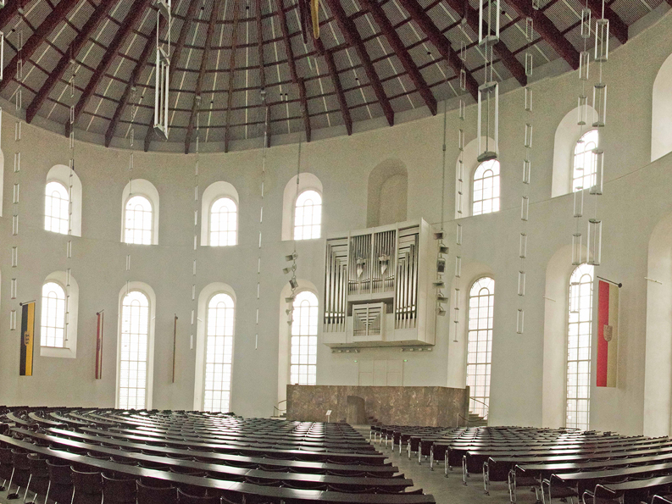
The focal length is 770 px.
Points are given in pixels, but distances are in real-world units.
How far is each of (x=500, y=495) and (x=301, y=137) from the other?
71.6 feet

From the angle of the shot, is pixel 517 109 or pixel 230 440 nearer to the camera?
pixel 230 440

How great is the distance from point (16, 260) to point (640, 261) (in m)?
20.2

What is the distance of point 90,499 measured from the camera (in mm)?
8234

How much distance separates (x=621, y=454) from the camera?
35.2 ft

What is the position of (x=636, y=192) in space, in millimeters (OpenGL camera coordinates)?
(7828, 1544, -19811)

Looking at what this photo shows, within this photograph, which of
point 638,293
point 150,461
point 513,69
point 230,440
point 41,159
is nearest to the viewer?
point 150,461

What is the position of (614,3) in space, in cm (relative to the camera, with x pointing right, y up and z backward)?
(751, 669, -2054)

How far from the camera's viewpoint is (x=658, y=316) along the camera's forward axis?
19.0 metres

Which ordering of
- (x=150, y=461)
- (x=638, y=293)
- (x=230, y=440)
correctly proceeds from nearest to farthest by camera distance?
(x=150, y=461)
(x=230, y=440)
(x=638, y=293)

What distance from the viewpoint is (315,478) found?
768 centimetres

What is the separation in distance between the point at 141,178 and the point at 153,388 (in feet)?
27.5

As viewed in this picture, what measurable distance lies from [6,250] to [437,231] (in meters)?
14.9

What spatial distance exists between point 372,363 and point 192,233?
9.39 metres

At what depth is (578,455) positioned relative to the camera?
413 inches

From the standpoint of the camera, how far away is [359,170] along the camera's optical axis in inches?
1146

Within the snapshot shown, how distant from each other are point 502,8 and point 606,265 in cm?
771

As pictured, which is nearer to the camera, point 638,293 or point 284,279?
point 638,293

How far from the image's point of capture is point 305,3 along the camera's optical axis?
892 inches

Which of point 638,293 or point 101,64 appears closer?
point 638,293

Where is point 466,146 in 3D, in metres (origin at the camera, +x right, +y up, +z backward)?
(4.47, 3.60, -26.32)

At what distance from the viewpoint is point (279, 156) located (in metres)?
30.8

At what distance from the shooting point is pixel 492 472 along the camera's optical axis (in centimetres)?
1041
